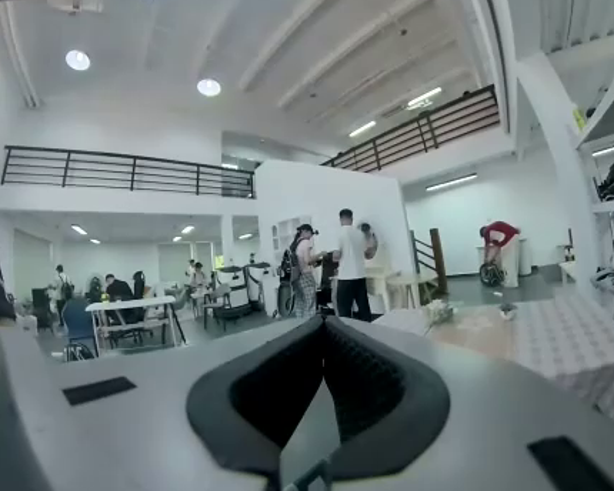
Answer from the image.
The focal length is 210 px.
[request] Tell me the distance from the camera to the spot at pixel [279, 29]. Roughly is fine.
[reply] 3.7 m.
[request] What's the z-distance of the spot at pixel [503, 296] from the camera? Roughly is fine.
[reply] 2.6 m.
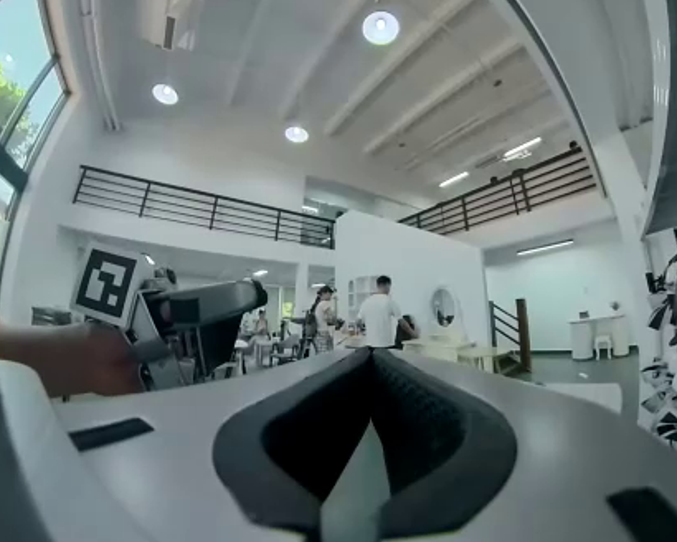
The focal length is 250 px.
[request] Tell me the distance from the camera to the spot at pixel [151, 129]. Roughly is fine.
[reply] 4.9 m.
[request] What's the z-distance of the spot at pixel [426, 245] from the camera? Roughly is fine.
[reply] 3.9 m.
